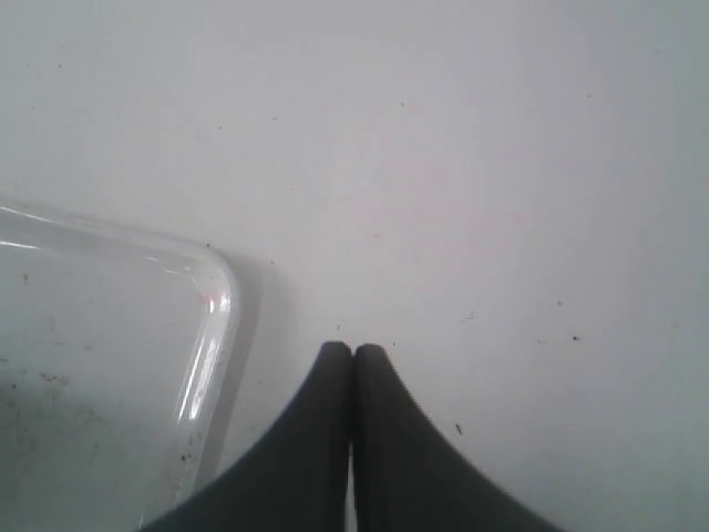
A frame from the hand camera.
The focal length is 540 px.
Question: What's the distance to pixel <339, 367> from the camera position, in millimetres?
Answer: 103 millimetres.

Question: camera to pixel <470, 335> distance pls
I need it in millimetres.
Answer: 279 millimetres.

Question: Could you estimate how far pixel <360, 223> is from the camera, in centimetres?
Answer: 29.2 centimetres.

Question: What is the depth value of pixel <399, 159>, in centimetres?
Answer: 30.6 centimetres.

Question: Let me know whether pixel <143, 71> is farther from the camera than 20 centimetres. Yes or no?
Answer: Yes.

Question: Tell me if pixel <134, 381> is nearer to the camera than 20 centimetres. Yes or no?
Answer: No.

